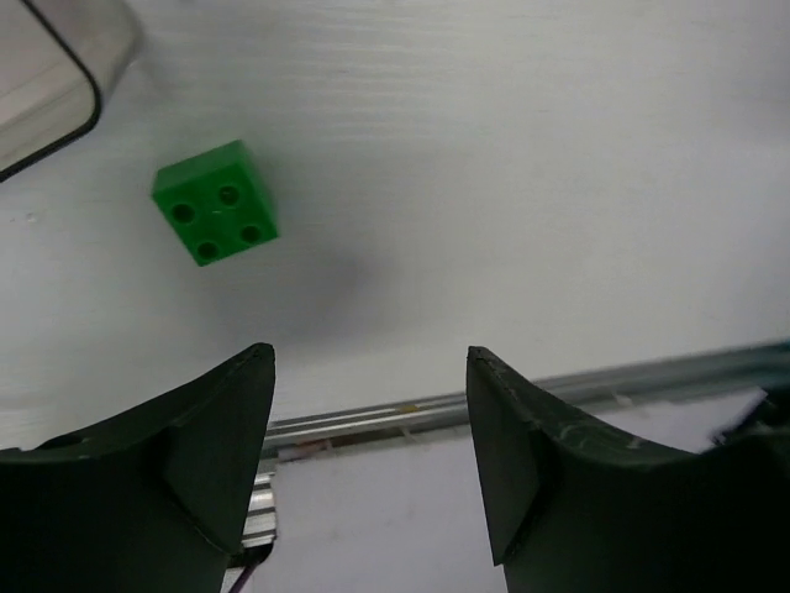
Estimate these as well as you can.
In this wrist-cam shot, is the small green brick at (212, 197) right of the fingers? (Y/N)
N
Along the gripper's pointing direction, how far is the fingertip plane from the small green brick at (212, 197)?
About 4.3 cm, forward only.
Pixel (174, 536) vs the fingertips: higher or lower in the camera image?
Pixel (174, 536) is lower in the camera image.
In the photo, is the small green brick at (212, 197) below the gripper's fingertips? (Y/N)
N.
